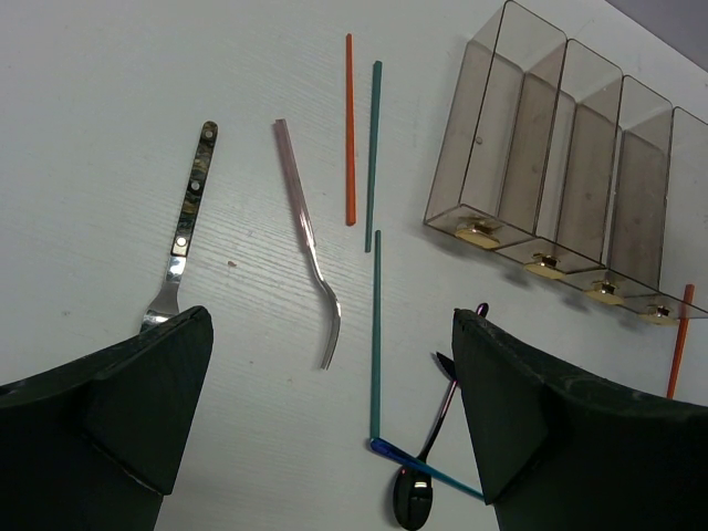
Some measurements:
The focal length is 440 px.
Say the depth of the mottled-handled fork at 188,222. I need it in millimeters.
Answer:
Close to 334 mm.
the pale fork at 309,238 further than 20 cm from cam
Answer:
Yes
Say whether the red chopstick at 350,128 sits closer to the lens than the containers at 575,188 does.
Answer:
Yes
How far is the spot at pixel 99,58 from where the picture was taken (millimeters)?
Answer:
The depth is 335 mm.
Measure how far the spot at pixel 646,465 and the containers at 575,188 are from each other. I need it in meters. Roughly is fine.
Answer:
Somewhere around 0.50 m.
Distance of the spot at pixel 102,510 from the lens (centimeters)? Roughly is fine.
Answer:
About 9 cm from the camera.
